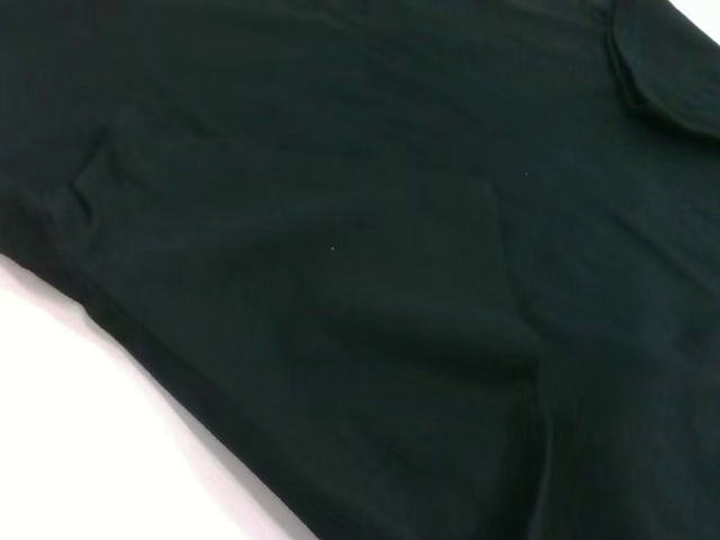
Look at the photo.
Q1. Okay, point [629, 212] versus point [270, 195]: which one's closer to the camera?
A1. point [270, 195]

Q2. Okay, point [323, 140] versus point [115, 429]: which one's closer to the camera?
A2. point [115, 429]

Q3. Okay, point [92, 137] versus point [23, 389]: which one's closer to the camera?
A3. point [23, 389]

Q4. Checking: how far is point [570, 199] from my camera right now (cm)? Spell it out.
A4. thirty-eight centimetres

